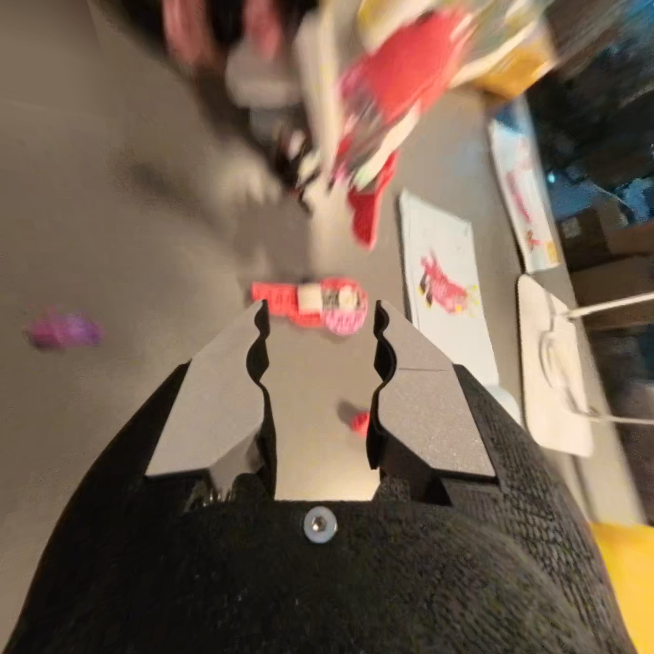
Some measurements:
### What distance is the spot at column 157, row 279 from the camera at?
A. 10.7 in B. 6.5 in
B

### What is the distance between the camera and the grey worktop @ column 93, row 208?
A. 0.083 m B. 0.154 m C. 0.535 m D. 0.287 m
B

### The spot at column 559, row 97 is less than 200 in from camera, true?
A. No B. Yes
B

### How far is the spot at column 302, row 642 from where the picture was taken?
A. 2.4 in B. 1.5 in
B

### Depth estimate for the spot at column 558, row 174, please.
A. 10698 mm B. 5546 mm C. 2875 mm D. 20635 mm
C

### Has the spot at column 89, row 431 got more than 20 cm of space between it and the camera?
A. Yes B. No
B

